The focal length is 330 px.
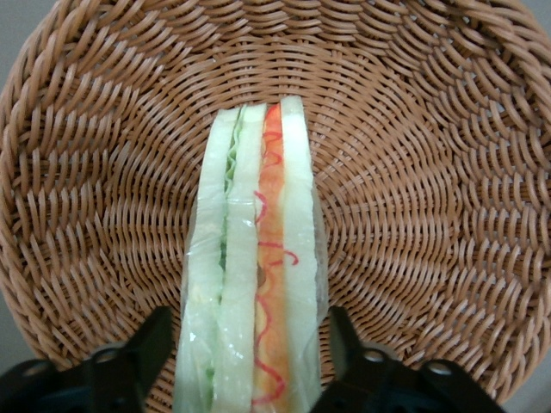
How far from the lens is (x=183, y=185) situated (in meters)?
0.204

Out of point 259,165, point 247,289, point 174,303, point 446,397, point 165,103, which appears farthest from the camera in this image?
point 174,303

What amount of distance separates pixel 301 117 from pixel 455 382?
4.72 inches

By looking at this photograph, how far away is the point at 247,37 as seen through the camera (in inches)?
7.15

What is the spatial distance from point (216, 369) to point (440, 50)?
0.171 metres

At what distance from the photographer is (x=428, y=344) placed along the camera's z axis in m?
0.205

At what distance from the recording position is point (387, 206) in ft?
0.655

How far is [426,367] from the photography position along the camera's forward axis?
0.102 meters

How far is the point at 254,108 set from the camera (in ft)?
0.549

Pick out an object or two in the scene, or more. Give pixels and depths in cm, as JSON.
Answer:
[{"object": "sandwich", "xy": [250, 344], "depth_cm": 10.9}]

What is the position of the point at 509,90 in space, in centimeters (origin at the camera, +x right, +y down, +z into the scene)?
(10.6, -5.5, 15.2)

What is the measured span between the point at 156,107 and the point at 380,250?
158 millimetres

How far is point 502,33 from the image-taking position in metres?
0.138

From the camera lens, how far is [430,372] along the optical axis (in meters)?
0.099

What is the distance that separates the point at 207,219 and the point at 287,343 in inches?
2.21

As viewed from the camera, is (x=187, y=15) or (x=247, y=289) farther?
(x=187, y=15)

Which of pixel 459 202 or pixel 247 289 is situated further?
pixel 459 202

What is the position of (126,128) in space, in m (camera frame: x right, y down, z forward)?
(-0.088, -0.048, 0.193)
